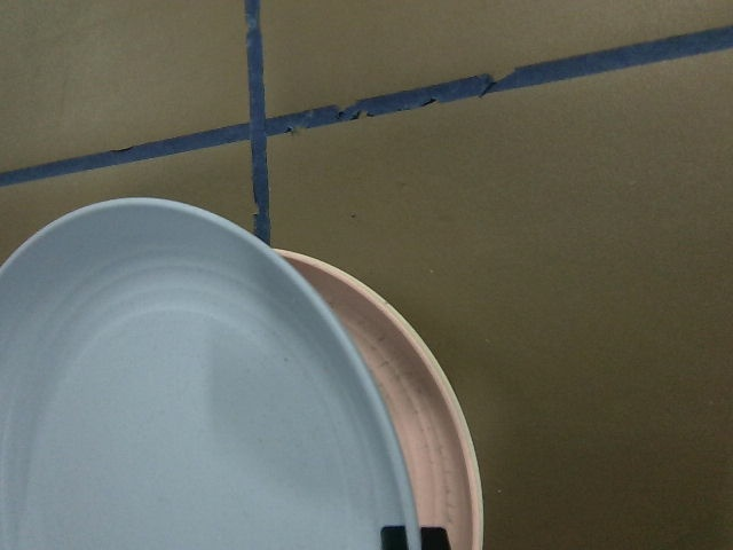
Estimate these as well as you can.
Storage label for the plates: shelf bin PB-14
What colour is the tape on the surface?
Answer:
The tape is dark blue.
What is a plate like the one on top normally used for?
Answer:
It is normally used for serving or eating food.
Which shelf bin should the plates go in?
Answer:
The plates should go in shelf bin PB-14.
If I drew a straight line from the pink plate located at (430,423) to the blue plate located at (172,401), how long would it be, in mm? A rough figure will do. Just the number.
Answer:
111
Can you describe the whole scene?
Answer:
Two round plates, one overlapping the other, are seen from above at the lower left of a plain brownish surface. Strips of tape with some torn edges cross on the surface behind them. The tips of a dark gripper are just visible at the bottom edge.
